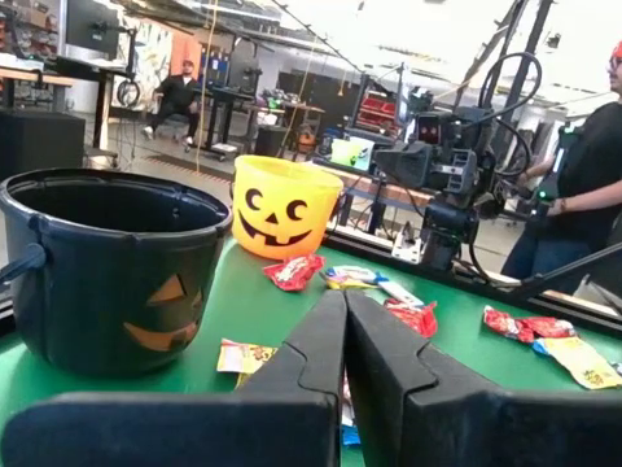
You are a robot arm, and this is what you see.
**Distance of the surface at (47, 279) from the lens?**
Approximately 27.6 centimetres.

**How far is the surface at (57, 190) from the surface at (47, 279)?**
Somewhere around 13.2 centimetres.

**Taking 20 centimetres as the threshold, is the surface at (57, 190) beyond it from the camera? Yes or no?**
Yes

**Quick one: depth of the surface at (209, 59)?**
Approximately 464.2 centimetres.

